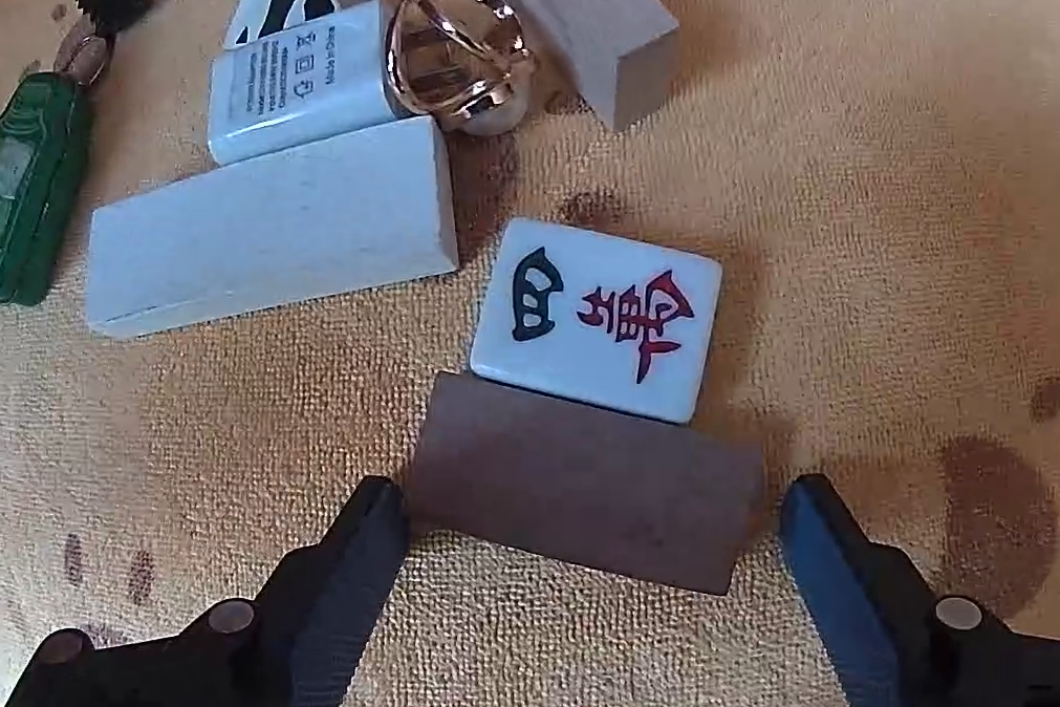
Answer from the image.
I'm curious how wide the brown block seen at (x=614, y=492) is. 1.1 inches
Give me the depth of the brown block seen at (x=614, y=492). 4.3 inches
